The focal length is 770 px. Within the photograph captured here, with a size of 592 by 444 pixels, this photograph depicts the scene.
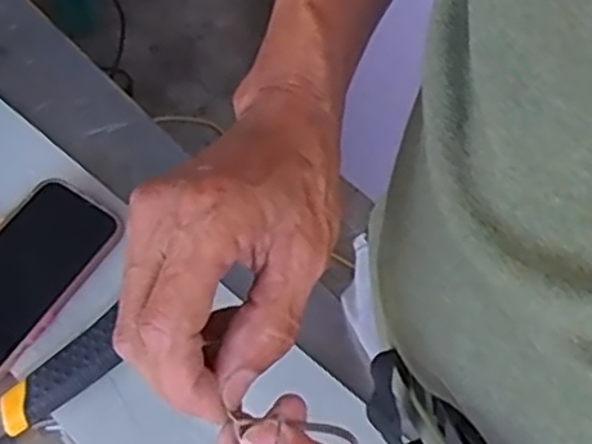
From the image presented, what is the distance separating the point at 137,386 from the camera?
517 millimetres

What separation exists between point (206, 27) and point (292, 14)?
144.8 centimetres

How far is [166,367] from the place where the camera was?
0.887ft

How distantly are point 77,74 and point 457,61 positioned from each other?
463 mm

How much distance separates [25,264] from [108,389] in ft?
0.369

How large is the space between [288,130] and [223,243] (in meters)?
0.064

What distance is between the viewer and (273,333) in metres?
0.286

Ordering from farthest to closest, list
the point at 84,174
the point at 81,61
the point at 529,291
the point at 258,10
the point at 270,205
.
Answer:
the point at 258,10
the point at 81,61
the point at 84,174
the point at 270,205
the point at 529,291

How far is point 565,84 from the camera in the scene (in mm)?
257

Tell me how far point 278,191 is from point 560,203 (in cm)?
10.1

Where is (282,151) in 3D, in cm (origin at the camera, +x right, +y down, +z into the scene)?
(-0.5, -2.8, 29.9)

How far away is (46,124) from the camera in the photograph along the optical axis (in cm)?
64.9

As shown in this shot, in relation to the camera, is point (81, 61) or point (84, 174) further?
point (81, 61)

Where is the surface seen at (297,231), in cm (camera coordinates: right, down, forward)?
(0.1, 0.3, 29.5)

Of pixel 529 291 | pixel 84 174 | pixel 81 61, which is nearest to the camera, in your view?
pixel 529 291

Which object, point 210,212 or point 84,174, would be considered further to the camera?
point 84,174

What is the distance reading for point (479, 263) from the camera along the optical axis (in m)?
0.270

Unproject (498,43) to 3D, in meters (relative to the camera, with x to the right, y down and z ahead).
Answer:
(0.072, -0.064, 0.271)

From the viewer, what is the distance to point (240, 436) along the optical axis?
0.288 m

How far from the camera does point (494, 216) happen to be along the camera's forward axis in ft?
0.906

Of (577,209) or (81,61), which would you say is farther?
(81,61)

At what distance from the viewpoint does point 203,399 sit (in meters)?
0.277

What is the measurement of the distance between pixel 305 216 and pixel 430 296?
0.061 meters
